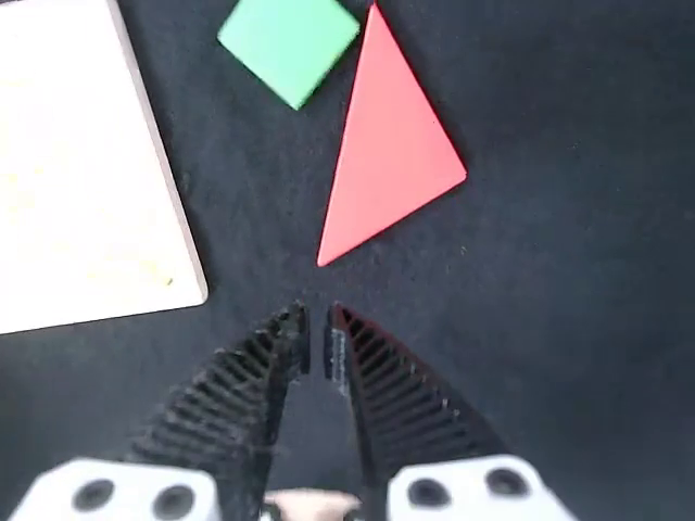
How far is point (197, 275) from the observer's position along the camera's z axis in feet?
0.726

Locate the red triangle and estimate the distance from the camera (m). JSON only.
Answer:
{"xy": [391, 152], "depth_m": 0.194}

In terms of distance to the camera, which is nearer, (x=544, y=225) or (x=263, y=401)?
(x=263, y=401)

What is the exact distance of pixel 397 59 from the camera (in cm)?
18.0

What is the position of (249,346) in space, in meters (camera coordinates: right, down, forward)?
(-0.021, 0.021, 0.111)

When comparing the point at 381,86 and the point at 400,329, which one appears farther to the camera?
the point at 400,329

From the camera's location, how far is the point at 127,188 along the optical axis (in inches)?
8.01

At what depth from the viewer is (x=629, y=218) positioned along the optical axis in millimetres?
204

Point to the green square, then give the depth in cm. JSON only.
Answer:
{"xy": [290, 41], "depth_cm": 17.4}

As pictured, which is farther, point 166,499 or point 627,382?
point 627,382

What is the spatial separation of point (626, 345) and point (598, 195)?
2.99 inches

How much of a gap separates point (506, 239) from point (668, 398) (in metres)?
0.120

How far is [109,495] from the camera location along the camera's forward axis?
0.075 m

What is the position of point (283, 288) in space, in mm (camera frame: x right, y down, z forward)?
(-26, 16, 223)

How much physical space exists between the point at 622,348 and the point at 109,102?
24.5 cm

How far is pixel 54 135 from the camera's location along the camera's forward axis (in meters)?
0.198

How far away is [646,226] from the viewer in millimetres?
206

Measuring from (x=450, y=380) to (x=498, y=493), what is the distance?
168mm

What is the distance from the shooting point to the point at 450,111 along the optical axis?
188 mm
